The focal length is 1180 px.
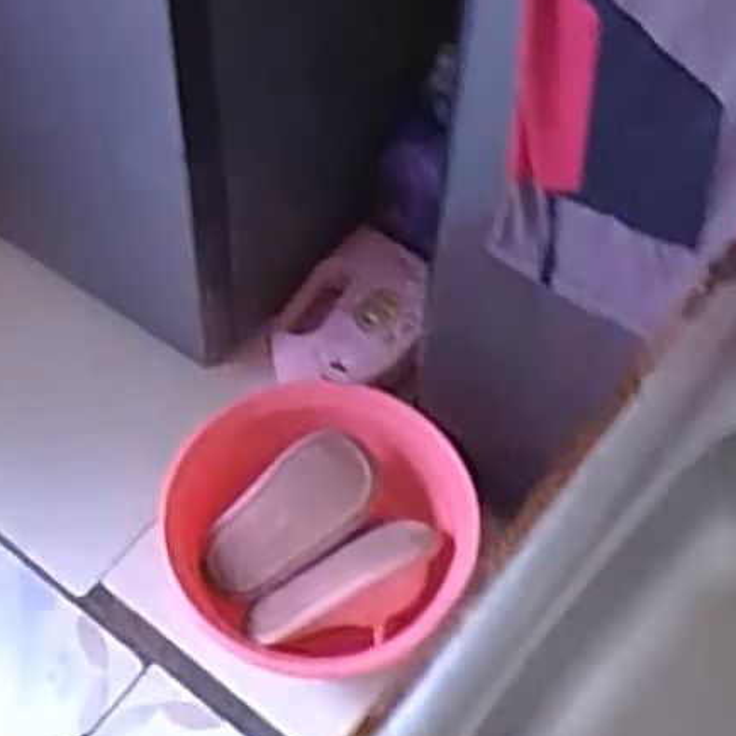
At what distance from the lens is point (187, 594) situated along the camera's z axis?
1226 mm

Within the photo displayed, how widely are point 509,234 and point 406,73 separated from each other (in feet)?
1.36

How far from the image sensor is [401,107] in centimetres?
136.2

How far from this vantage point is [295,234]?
1.59 metres

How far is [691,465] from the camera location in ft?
2.05

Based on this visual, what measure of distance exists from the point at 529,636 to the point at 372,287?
0.84 m

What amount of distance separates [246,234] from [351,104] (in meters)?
0.32

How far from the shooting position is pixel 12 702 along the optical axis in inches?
46.58

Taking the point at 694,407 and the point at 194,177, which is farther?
the point at 194,177

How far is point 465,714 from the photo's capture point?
0.51 m

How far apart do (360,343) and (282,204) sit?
0.27 m

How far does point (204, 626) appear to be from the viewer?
3.956 ft

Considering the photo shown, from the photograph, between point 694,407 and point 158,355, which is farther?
point 158,355

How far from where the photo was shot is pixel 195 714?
3.866ft

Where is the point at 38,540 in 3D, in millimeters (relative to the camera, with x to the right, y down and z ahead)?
(-432, 226, 1519)

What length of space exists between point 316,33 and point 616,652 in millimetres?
744

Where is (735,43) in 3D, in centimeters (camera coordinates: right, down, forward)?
(21.2, -19.0, 71.0)

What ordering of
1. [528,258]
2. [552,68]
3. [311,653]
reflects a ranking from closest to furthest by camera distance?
[552,68], [528,258], [311,653]

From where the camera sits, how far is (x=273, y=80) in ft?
4.12

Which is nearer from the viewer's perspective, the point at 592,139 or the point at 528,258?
the point at 592,139

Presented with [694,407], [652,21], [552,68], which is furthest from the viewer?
[552,68]

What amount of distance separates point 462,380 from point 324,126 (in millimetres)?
341

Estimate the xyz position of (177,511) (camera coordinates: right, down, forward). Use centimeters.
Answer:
(-20.6, 15.4, 126.1)
